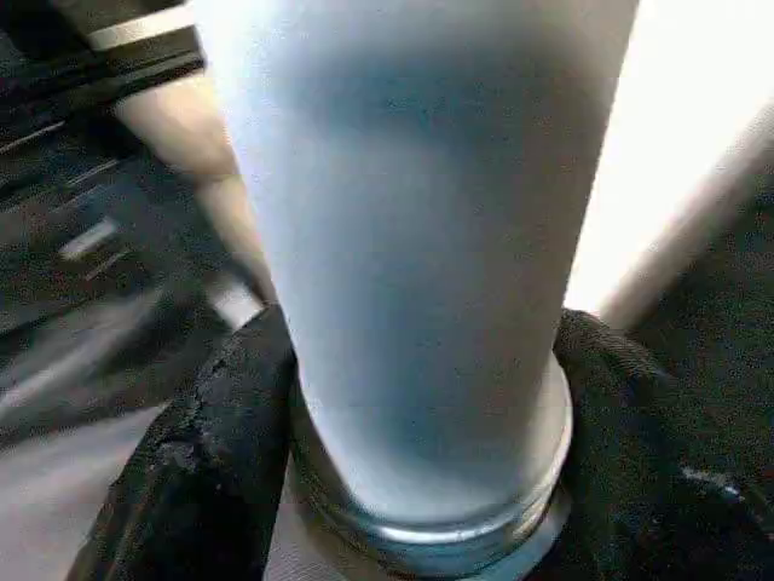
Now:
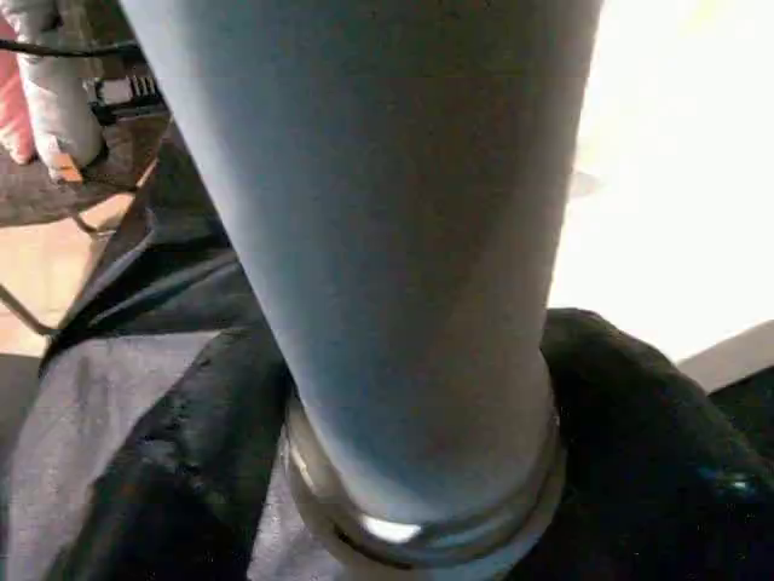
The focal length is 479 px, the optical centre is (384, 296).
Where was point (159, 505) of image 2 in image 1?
on the gripper
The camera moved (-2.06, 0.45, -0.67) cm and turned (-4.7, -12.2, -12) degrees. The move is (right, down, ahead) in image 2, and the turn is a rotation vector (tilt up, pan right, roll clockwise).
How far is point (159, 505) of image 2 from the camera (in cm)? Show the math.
Same point in image 1: it moves with the camera, so can't triangulate
Depth by eye ≈ 5.8 cm
